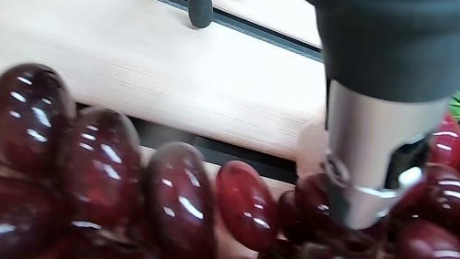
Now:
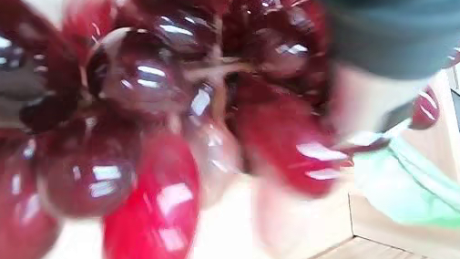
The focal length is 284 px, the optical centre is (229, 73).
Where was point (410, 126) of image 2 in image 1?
out of view
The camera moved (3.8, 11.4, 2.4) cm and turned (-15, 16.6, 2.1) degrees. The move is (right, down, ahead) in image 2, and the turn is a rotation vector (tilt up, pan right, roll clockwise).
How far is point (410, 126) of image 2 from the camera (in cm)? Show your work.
In image 1: out of view, so can't triangulate
Depth: about 10.7 cm
